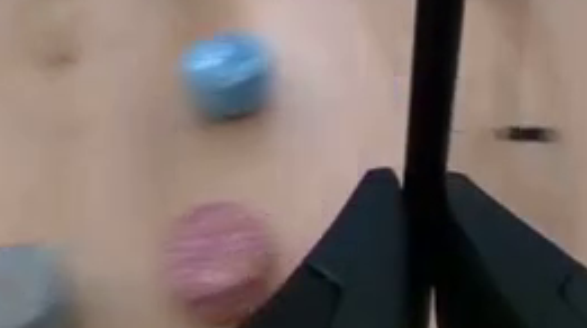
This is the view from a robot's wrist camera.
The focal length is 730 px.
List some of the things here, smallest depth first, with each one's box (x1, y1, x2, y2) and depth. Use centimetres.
pink round container: [166, 202, 277, 326]; 39.0 cm
blue round container: [182, 34, 272, 121]; 50.9 cm

